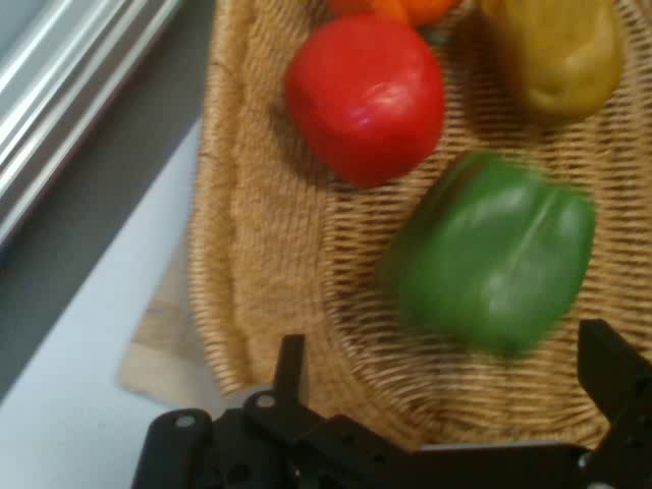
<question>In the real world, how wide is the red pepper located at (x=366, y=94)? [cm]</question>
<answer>6.8 centimeters.</answer>
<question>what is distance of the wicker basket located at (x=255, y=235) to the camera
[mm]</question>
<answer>287 millimeters.</answer>
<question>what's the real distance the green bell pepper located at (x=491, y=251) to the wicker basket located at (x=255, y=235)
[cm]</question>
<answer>11.0 centimeters.</answer>
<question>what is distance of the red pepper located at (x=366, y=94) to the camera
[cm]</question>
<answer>26.3 centimeters.</answer>
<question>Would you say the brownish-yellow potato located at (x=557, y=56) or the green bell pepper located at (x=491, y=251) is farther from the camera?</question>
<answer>The brownish-yellow potato.</answer>
